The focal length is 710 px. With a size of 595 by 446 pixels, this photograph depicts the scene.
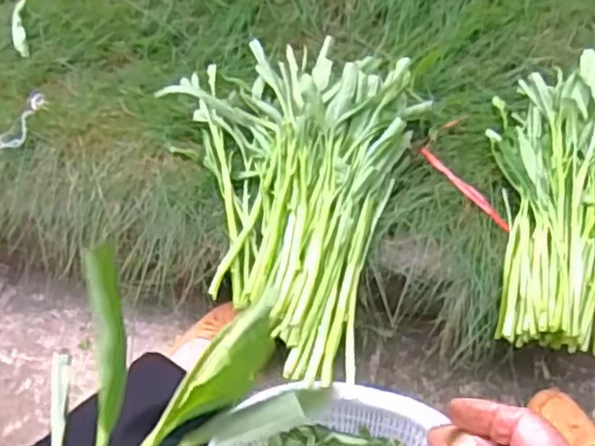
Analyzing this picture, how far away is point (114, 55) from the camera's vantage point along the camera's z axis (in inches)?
39.84

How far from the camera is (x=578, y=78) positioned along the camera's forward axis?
2.709 feet

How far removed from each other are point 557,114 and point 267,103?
362 millimetres

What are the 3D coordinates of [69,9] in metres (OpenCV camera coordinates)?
(-0.325, -0.306, 1.032)

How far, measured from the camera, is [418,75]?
97.4 cm

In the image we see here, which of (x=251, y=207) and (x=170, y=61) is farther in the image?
(x=170, y=61)

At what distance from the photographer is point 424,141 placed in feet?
2.902

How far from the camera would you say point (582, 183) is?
77.7cm

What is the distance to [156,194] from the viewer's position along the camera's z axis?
805mm

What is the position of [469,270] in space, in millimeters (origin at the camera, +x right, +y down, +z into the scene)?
(186, 52, 756)

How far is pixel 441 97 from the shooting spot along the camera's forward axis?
0.930m

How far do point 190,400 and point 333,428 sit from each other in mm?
537

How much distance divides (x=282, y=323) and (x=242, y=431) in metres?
0.438

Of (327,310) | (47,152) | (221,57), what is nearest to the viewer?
(327,310)

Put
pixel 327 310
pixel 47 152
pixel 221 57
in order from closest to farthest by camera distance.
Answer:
pixel 327 310 → pixel 47 152 → pixel 221 57

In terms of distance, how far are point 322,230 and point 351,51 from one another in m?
0.379

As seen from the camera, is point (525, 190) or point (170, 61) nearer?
point (525, 190)

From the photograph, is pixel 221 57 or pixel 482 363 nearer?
pixel 482 363

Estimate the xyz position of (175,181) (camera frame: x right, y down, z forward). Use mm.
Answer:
(-138, -47, 809)

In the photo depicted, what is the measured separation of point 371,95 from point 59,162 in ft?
1.210

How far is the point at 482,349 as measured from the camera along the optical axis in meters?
0.805

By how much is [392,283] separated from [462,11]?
475 millimetres

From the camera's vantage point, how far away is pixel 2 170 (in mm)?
843
